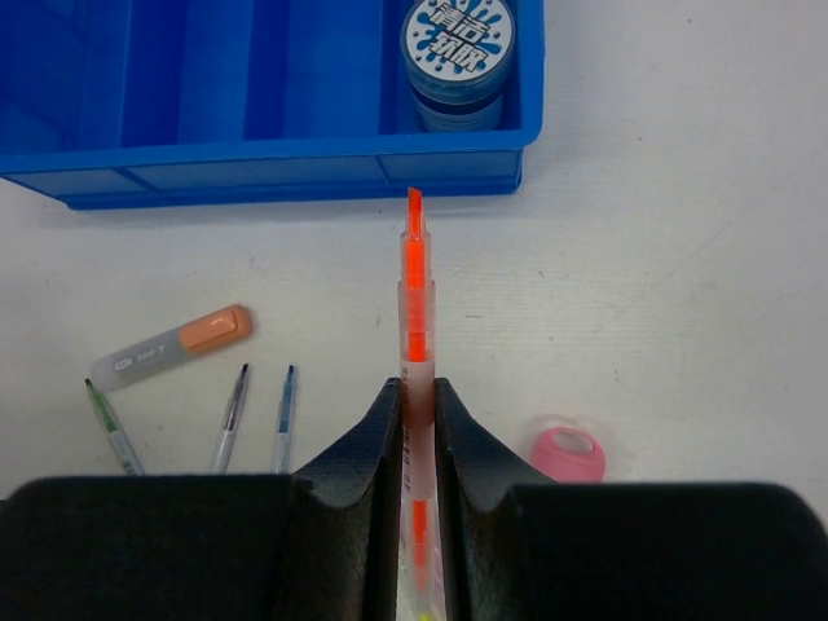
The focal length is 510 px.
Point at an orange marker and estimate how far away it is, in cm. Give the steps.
Position in the image: (225, 326)
Edges: (165, 333), (177, 364)
Size in the image = sqrt((177 - 165)^2 + (364 - 333)^2) = 33 px
True size ≈ 2.3 cm
Depth = focal length * true size / size in the image = 510 * 2.3 / 33 = 35.5 cm
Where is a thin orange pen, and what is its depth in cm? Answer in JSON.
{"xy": [415, 291], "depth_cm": 12.9}
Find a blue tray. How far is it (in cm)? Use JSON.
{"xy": [139, 102], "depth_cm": 33.2}
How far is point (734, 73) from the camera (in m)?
0.33
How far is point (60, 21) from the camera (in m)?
0.37
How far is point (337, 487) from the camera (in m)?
0.07
